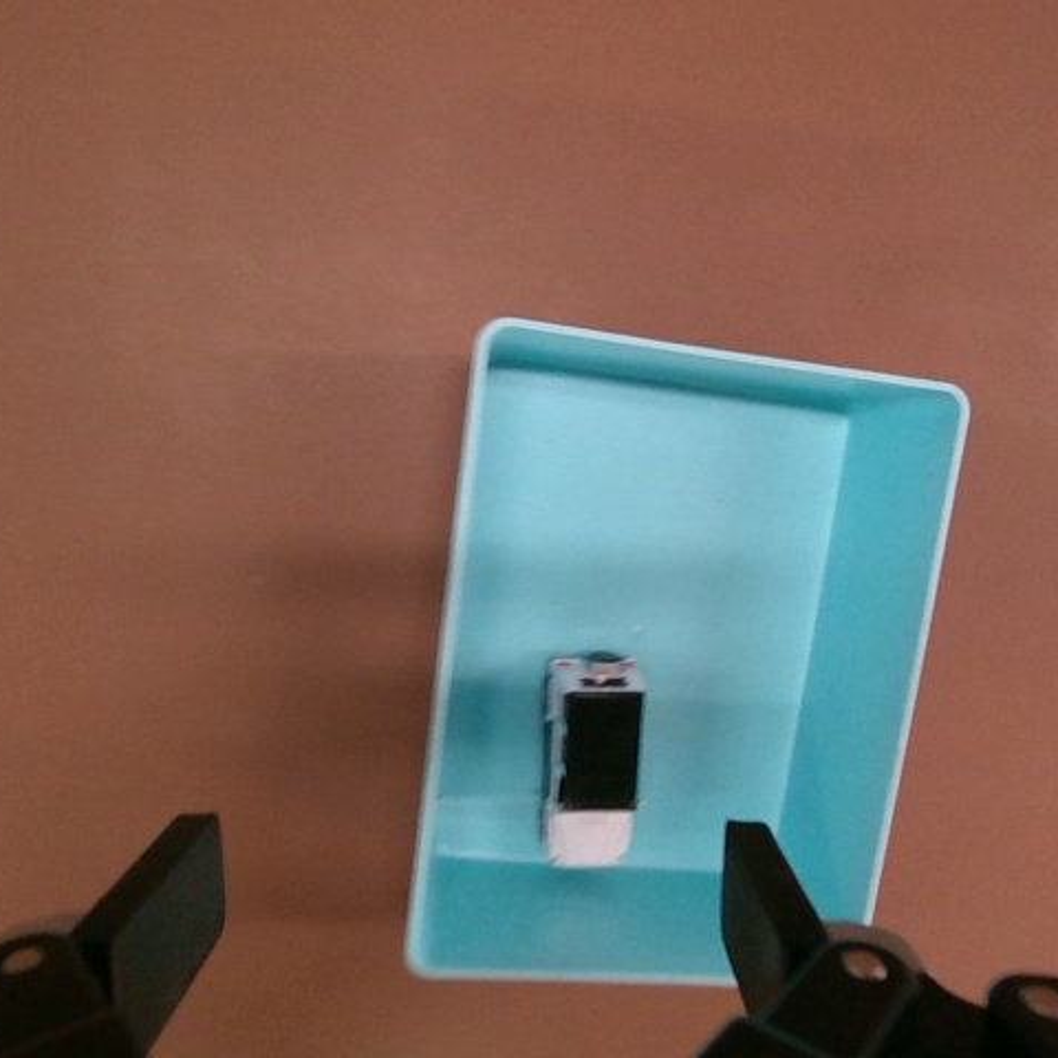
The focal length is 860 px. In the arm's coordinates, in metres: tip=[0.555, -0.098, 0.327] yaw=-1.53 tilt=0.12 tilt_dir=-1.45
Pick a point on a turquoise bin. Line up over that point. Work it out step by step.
Turquoise bin: pixel (715, 516)
Going straight down, the gripper lands at: (445, 608)
Gap right in the picture ≈ 0.161 m
Gap up in the picture ≈ 0.031 m
Picture right, in the arm's axes = (cos(yaw), sin(yaw)) = (cos(-1.53), sin(-1.53)) = (0.041, -0.999)
Picture up, in the arm's axes = (-sin(yaw), cos(yaw)) = (0.999, 0.041)
Move = gap right × picture right + gap up × picture up = 0.161 × (0.041, -0.999) + 0.031 × (0.999, 0.041) = (0.038, -0.160) m
Goal = tip + move = (0.555, -0.098) + (0.038, -0.160) = (0.593, -0.258) m
Length of the move = √(0.038² + (-0.160)²) = 0.164 m
Lined up before the move (within 0.02 m)? 0.164 ≥ 0.02, so no
